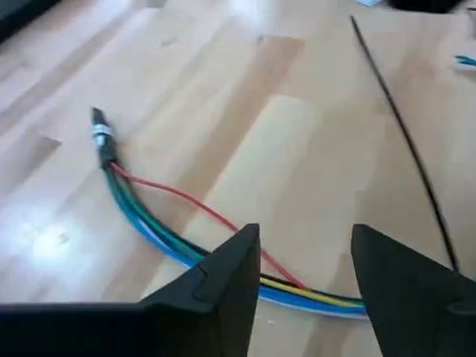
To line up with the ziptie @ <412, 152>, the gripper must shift right.
